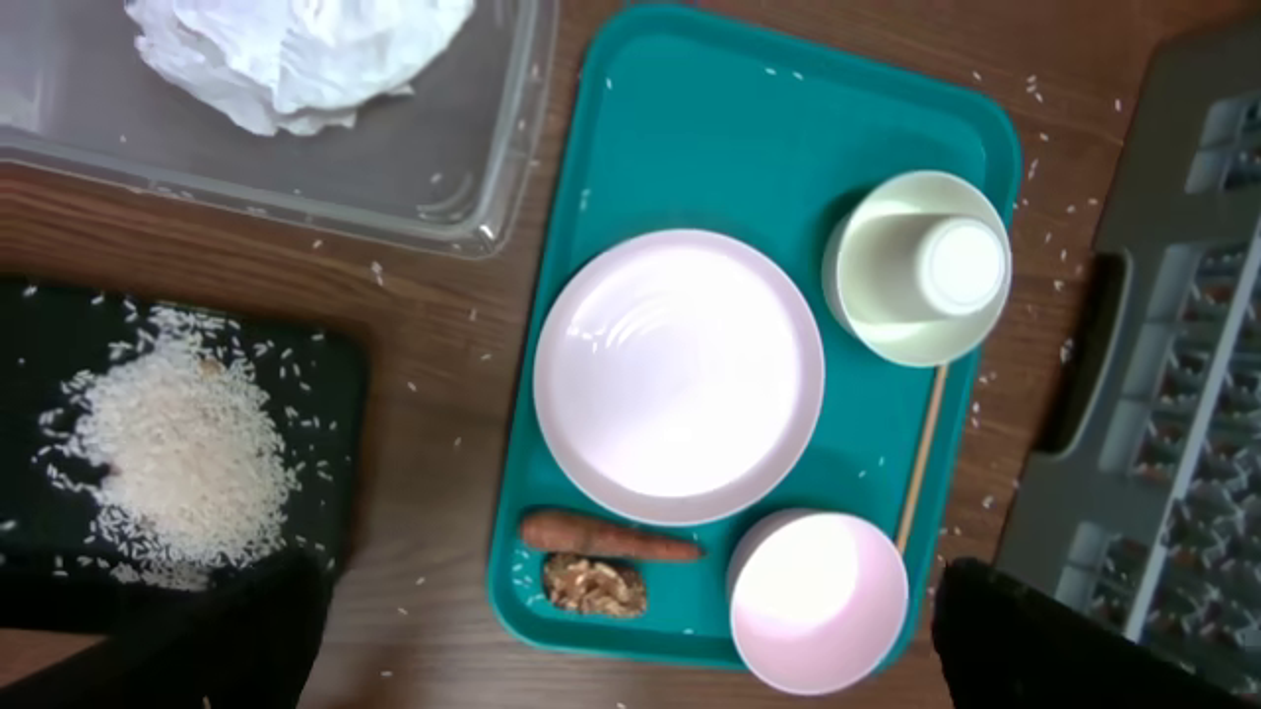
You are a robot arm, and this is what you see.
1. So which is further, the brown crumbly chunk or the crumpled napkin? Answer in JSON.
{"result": "brown crumbly chunk"}
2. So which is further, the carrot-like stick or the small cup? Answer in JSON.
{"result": "carrot-like stick"}
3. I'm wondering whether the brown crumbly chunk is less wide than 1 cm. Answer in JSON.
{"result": false}
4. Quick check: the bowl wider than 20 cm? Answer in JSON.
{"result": false}
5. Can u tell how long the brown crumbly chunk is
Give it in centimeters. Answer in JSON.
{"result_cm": 6.4}
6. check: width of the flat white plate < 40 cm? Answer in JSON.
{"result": true}
